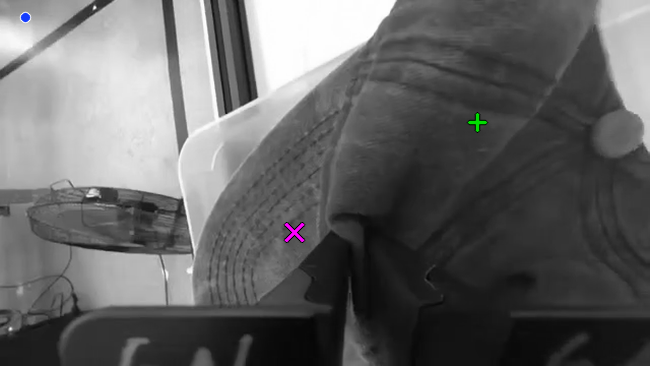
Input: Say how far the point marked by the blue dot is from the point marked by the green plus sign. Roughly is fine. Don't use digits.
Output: Three thousand ninety millimetres
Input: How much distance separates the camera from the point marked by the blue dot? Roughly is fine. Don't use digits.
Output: Two thousand one hundred fifty-three millimetres
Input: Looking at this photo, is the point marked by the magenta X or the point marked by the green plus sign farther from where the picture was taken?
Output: The point marked by the magenta X
